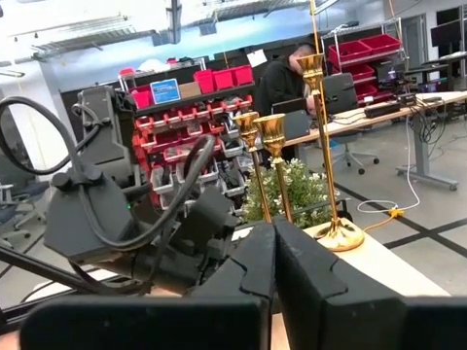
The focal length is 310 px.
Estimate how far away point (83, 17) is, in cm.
414.5
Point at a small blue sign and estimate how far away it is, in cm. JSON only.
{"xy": [163, 91], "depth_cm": 218.2}
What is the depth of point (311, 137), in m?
2.29
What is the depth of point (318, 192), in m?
0.58
